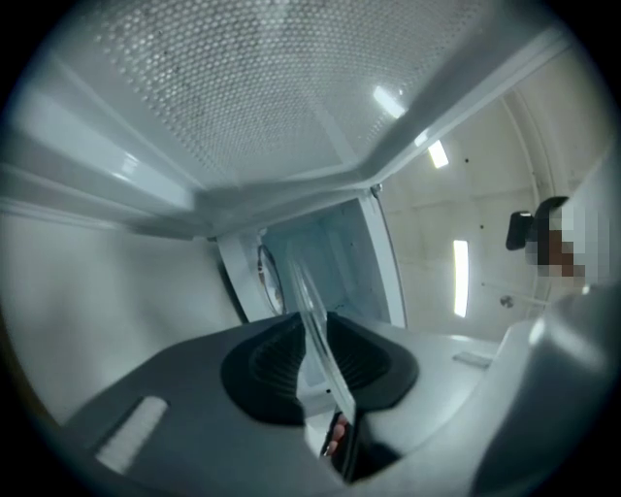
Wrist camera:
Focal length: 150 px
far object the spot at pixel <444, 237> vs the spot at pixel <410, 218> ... The spot at pixel <410, 218>.
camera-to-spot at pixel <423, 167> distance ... 2.18 metres.
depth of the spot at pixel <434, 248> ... 2.55 metres.
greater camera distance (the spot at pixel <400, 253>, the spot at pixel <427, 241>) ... The spot at pixel <400, 253>.
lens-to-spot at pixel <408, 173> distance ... 2.57 metres.
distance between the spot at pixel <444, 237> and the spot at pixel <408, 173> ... 1.49 metres.
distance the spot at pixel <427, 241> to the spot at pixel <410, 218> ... 0.64 metres.
